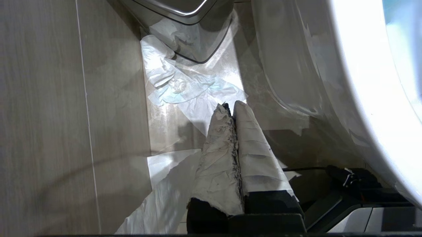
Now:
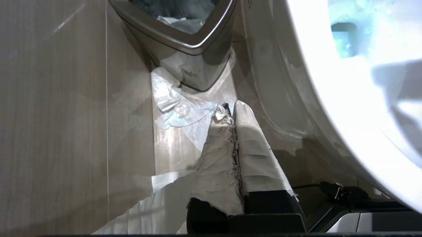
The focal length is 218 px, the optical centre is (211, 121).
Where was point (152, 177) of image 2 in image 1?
[148, 158]
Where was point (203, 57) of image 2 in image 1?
[200, 24]
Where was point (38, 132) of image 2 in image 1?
out of view
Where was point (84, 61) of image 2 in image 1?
[47, 34]
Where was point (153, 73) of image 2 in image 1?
[142, 42]
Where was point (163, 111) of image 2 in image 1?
[156, 86]
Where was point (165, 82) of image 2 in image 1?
[157, 53]
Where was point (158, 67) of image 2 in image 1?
[148, 35]
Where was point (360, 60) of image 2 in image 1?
[393, 30]
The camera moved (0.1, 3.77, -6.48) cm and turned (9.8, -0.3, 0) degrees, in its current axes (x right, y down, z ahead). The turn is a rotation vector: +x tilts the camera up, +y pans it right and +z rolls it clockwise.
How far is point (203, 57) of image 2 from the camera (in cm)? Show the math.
Same point in image 1: (200, 24)
Lens distortion: small
With the camera's turn undone = (200, 24) rotated by (-9.8, 0.3, 0) degrees = (202, 66)
Disparity in y = 66 - 57 = 9 px, too small to triangulate
Estimated depth ≈ 46.0 cm
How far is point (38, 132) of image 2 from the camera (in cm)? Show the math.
Same point in image 1: out of view, so can't triangulate
Estimated depth ≈ 26.2 cm
